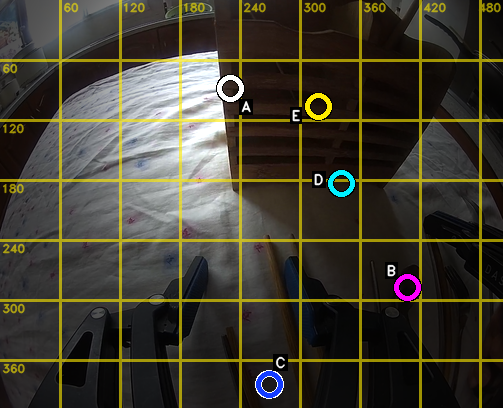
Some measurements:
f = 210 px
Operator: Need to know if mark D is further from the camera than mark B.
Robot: yes
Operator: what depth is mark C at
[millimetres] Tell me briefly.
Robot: Roughly 83 mm from the viewpoint.
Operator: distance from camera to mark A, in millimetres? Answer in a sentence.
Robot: It's 88 mm away.
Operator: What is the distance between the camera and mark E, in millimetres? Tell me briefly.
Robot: 98 mm.
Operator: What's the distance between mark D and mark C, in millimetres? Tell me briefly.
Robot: Close to 156 mm.
